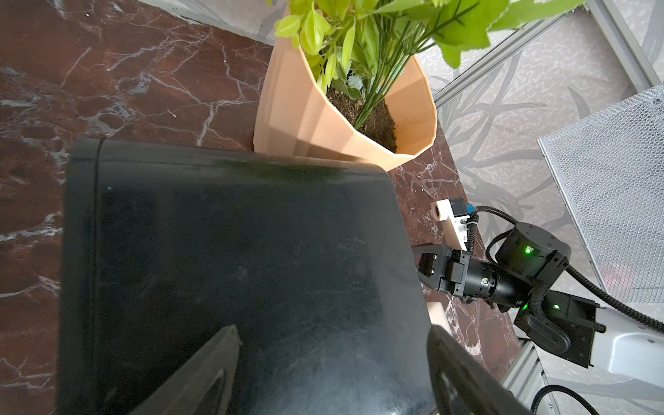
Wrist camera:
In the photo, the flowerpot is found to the left of the gripper.
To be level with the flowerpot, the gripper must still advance 16.1 cm.
